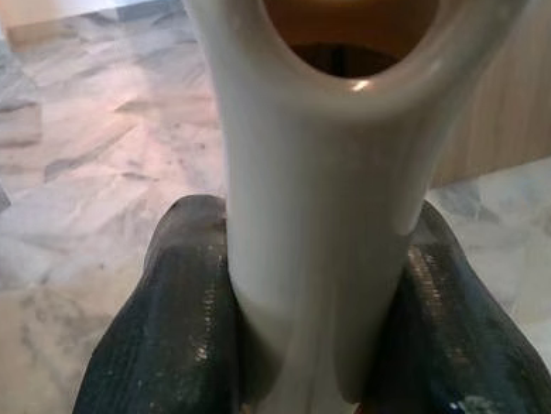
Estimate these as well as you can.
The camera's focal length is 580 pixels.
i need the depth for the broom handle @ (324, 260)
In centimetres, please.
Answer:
6.1 centimetres
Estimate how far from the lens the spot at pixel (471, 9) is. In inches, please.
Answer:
2.5 inches
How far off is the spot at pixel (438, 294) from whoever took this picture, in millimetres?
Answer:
69 millimetres
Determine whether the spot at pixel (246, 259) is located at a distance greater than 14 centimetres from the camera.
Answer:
nope
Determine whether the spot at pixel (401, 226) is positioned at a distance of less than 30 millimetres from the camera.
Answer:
nope
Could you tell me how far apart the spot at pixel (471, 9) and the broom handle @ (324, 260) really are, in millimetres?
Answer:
32 millimetres
